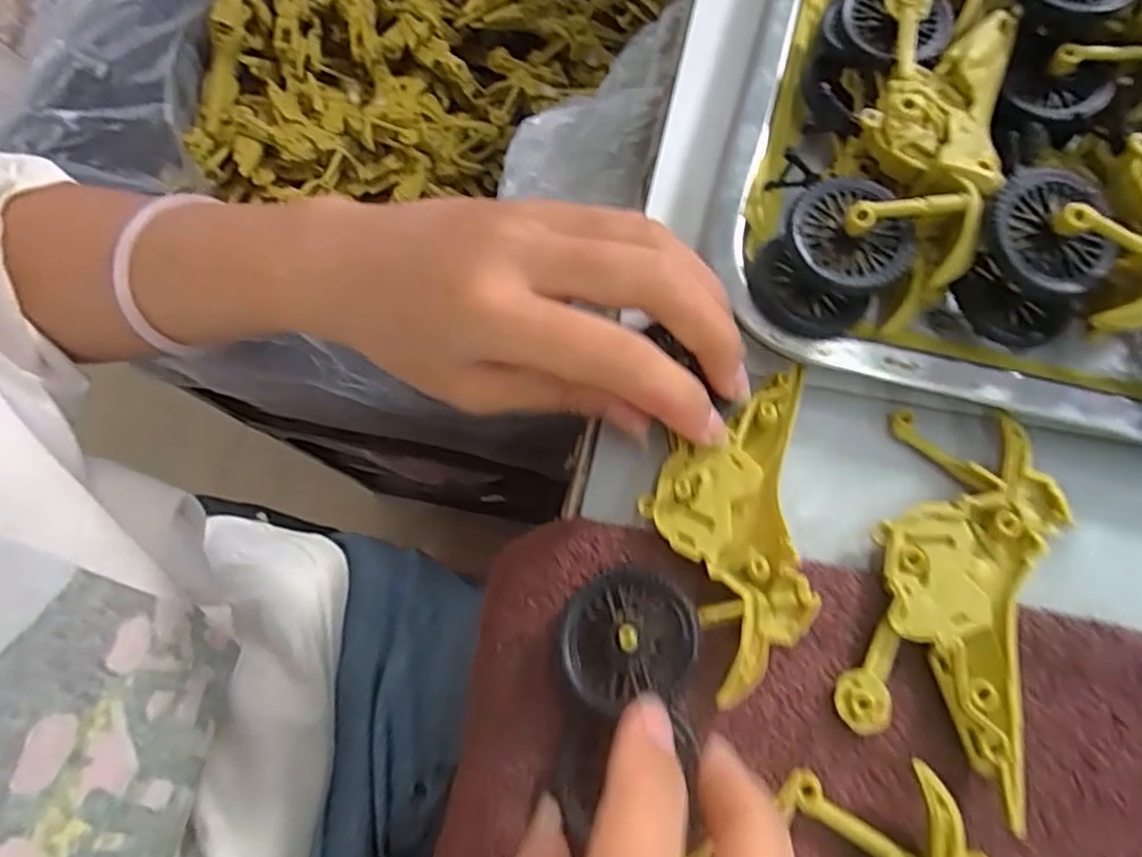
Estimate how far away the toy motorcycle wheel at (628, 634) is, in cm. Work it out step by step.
Edge pixels: (617, 567), (617, 720)
Actual size ≈ 4.2 cm
Size in pixels = 720 − 567 = 153 px
Focal length ≈ 690 px
Depth = focal length × actual size ÷ size in pixels = 690 × 4.2 ÷ 153 = 18.9 cm
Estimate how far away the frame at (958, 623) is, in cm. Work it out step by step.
Edge pixels: (894, 414), (1020, 837)
Actual size ≈ 12.7 cm
Size in pixels = √((1020 − 894)² + (837 − 414)²) = 441 px
Depth = focal length × actual size ÷ size in pixels = 690 × 12.7 ÷ 441 = 19.9 cm
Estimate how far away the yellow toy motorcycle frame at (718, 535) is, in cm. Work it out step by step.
Edge pixels: (799, 368), (720, 707)
Actual size ≈ 10.3 cm
Size in pixels = √((799 − 720)² + (707 − 368)²) = 348 px
Depth = focal length × actual size ÷ size in pixels = 690 × 10.3 ÷ 348 = 20.4 cm
